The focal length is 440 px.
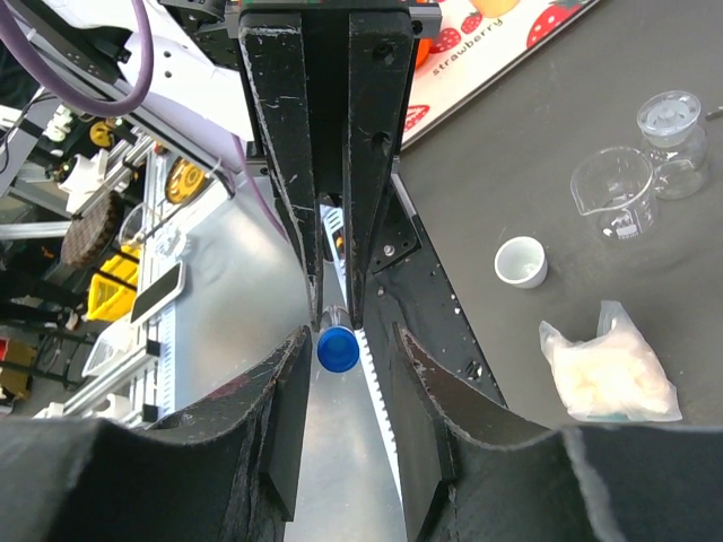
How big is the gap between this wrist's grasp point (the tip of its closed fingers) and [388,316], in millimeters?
357

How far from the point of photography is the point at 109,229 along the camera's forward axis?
1.577m

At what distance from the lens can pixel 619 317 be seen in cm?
34.0

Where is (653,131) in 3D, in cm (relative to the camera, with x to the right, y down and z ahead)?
(21.4, -10.5, 32.1)

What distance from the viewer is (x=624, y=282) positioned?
0.376 metres

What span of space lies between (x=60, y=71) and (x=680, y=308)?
0.695 meters

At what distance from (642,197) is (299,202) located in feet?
0.934

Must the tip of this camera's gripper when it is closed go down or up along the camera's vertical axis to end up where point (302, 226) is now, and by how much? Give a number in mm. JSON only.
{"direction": "up", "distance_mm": 40}

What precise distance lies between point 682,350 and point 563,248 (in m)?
0.130

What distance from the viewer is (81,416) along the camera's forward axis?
801mm

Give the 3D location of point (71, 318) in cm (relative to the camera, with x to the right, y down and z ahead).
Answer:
(-183.9, 28.0, 278.1)

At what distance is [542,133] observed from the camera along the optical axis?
0.482m

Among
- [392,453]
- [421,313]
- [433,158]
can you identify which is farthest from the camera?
[433,158]

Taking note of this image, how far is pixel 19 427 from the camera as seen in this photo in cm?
3.3

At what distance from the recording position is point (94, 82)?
0.558 m

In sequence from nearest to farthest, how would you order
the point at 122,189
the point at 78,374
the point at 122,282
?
the point at 122,189, the point at 122,282, the point at 78,374

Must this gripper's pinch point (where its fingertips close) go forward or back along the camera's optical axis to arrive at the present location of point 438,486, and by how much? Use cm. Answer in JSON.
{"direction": "back", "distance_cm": 8.6}

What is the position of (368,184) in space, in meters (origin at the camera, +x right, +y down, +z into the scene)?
(0.003, -0.036, 0.178)

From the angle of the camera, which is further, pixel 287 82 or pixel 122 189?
pixel 122 189

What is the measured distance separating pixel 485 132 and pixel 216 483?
0.544 m

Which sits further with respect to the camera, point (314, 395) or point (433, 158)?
point (433, 158)

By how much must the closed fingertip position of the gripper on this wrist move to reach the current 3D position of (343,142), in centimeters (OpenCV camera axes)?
(-0.4, -7.5, 3.6)

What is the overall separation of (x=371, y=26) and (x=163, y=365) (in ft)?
2.385

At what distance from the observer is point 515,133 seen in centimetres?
50.4

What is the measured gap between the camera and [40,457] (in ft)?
0.105

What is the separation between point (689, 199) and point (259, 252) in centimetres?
55.9

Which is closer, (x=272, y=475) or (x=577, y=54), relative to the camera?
(x=272, y=475)
